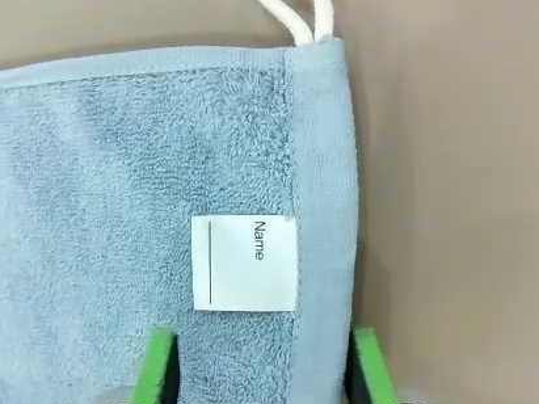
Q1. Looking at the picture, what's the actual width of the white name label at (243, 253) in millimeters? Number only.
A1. 35

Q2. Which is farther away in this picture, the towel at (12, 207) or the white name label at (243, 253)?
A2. towel

